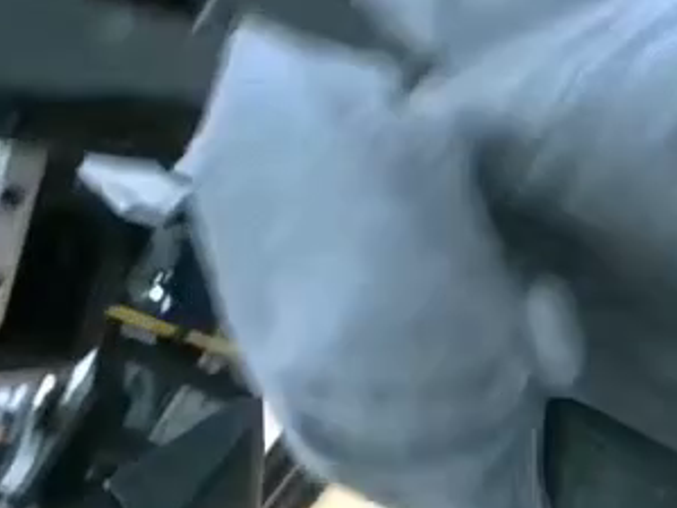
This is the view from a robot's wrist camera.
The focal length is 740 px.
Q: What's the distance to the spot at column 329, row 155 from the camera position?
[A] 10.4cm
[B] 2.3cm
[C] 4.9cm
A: [A]
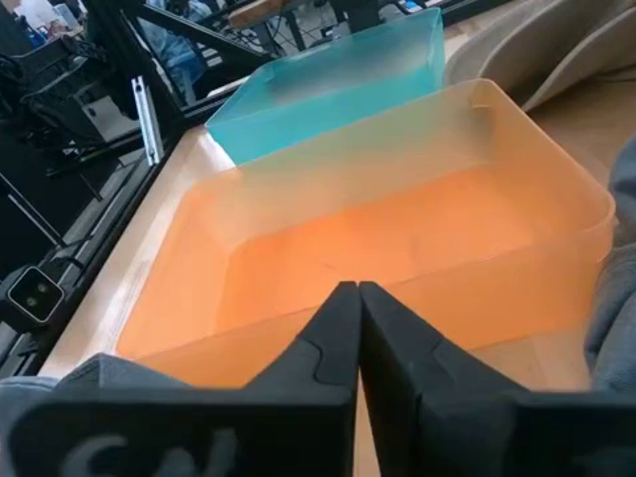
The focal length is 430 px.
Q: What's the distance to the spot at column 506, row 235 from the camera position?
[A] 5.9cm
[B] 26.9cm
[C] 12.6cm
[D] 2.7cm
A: [B]
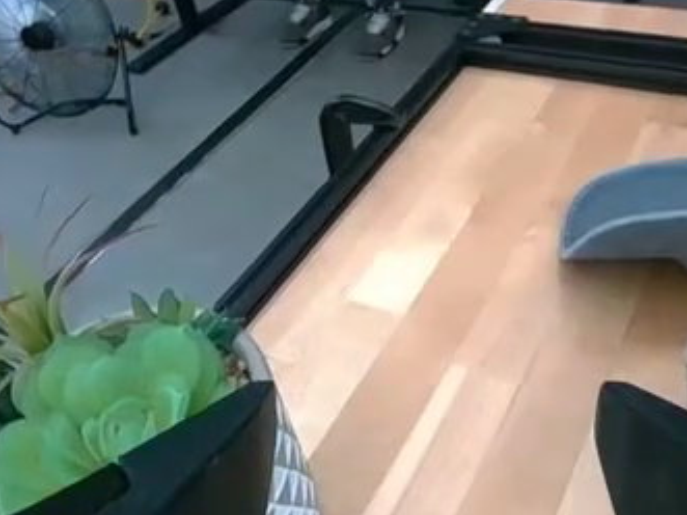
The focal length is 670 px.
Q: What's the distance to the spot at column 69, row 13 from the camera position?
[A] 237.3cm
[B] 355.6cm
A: [A]
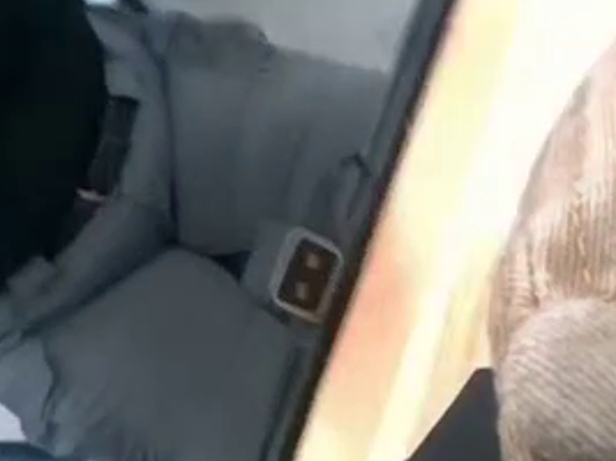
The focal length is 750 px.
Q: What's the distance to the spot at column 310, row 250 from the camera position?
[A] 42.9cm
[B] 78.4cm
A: [A]
